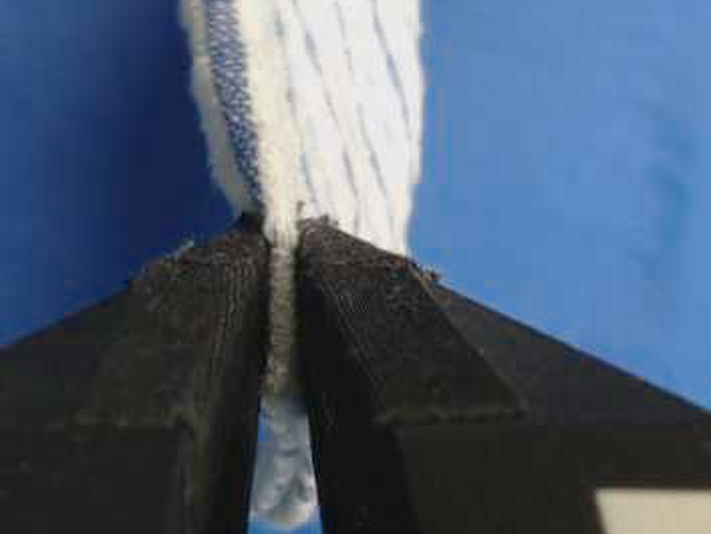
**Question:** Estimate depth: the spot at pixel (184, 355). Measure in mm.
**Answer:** 97mm

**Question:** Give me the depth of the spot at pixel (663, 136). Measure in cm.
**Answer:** 35.7cm

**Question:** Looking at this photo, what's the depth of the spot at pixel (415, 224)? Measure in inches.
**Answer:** 13.2in

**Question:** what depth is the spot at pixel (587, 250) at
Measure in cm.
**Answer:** 34.3cm

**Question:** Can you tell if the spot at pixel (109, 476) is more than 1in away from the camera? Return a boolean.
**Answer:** True

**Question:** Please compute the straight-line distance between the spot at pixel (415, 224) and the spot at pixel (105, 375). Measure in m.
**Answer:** 0.248m

